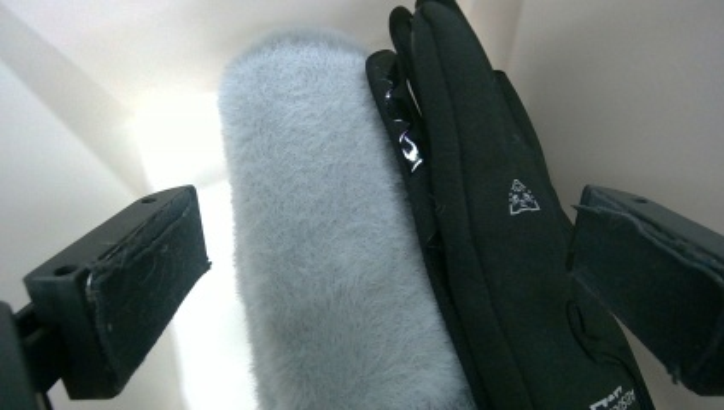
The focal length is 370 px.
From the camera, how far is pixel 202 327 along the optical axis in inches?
7.20

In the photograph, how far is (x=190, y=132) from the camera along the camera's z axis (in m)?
0.210

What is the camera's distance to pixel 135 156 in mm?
197

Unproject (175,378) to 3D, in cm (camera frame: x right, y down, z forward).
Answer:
(-9.0, 8.3, 17.6)

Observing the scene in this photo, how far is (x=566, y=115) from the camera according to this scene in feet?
0.673

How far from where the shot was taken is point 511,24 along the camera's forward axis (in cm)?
22.5

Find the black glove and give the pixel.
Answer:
(487, 222)

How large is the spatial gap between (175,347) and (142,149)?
106 millimetres

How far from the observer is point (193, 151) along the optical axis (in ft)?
0.680

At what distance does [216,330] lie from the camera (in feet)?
0.599

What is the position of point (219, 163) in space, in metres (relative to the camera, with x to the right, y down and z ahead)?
(-0.080, -0.024, 0.206)

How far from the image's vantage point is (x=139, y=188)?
195mm
